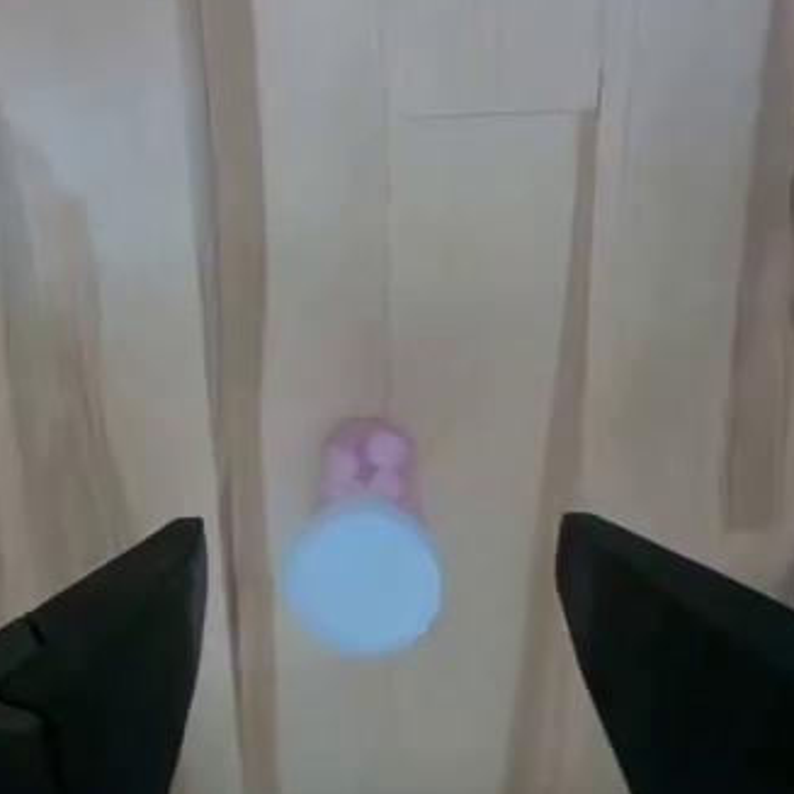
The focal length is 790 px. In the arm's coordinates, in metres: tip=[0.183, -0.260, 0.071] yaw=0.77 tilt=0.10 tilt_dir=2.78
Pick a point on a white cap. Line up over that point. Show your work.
White cap: at (360, 566)
Where the gripper would land: (377, 507)
Error right in the picture ≈ -0.003 m
Error up in the picture ≈ -0.011 m
Picture right, in the arm's axes = (cos(yaw), sin(yaw)) = (cos(0.77), sin(0.77)) = (0.718, 0.696)
Picture up, in the arm's axes = (-sin(yaw), cos(yaw)) = (-0.696, 0.718)
Move = error right × picture right + error up × picture up = -0.003 × (0.718, 0.696) + (-0.011) × (-0.696, 0.718) = (0.006, -0.010) m
Target = tip + move = (0.183, -0.260) + (0.006, -0.010) = (0.189, -0.270) m
Distance to move = √(0.006² + (-0.010)²) = 0.012 m
Already lined up (within 0.02 m)? 0.012 < 0.02, so yes
